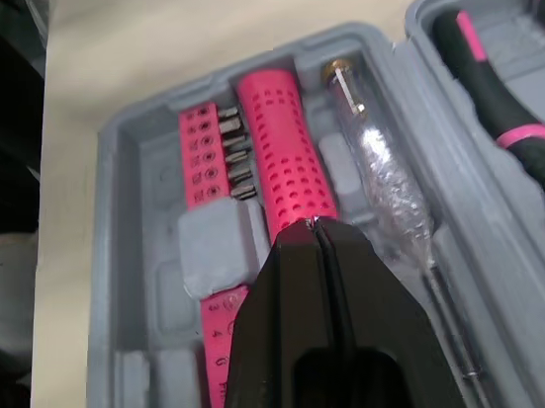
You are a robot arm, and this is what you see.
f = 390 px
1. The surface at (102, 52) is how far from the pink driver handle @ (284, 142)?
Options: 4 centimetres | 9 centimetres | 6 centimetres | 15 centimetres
15 centimetres
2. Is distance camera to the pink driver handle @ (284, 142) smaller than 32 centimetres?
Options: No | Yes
Yes
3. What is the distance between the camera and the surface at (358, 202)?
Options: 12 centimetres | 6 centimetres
12 centimetres
